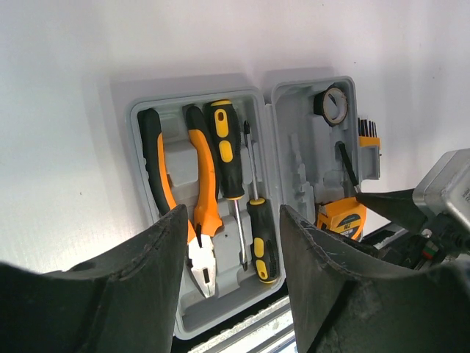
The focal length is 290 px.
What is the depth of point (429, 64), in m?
0.44
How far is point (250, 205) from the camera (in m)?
0.26
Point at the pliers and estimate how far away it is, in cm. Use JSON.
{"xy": [201, 262], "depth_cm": 24.0}
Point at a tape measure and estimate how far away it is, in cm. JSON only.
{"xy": [330, 103], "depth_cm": 30.8}
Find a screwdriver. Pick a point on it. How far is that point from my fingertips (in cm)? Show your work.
Where the fingertips would meet: at (232, 212), depth ≈ 14.9 cm
Screwdriver: at (258, 206), depth ≈ 26.3 cm
Forward = object depth - fingertip depth = 26.3 - 14.9 = 11.4 cm
Right of the fingertips ≈ 2.2 cm
Down from the fingertips ≈ 0.8 cm
Total distance = √(forward² + right² + down²) = √(11.4² + 2.2² + 0.8²) = 11.6 cm
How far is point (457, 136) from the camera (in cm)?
51.7
